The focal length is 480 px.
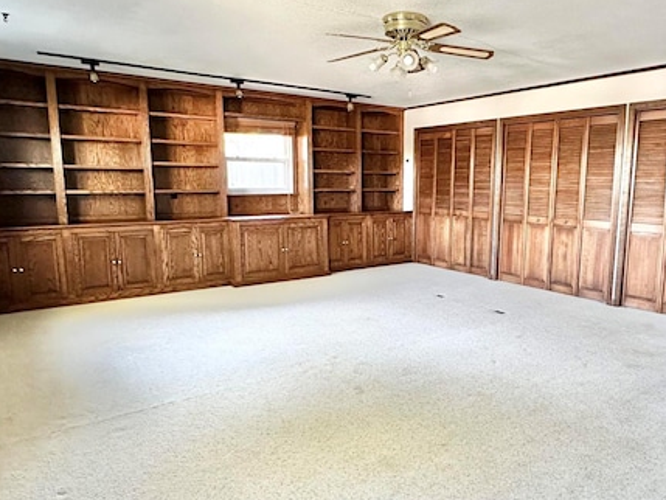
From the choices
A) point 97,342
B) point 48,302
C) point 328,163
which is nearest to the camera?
point 97,342

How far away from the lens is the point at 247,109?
273 inches

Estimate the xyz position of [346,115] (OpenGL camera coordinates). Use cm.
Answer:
(26, 216, -779)

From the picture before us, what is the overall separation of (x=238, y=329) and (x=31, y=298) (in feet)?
8.34

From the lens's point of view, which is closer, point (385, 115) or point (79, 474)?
point (79, 474)

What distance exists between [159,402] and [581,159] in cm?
504

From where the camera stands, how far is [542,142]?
5824 millimetres

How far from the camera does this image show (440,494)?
2131mm

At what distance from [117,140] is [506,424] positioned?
17.9ft

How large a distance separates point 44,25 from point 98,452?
3382 mm

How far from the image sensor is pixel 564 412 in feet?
9.14

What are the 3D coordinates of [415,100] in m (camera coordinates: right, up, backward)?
(1.27, 2.26, -7.19)

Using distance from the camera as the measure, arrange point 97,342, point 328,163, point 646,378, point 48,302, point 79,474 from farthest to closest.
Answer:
point 328,163 > point 48,302 > point 97,342 > point 646,378 > point 79,474

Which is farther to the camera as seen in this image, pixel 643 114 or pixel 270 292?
pixel 270 292

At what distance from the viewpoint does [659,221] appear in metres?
4.72

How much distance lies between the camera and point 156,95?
6472 millimetres

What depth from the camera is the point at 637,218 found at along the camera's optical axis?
16.1 feet

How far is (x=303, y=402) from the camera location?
3089 millimetres

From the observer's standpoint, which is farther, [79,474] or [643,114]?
[643,114]

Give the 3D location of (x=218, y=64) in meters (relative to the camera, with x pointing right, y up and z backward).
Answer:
(-1.19, 1.97, -5.35)

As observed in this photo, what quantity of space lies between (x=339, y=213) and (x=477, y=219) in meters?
2.19

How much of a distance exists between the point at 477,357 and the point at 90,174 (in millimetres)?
5064

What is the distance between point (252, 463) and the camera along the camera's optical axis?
97.3 inches
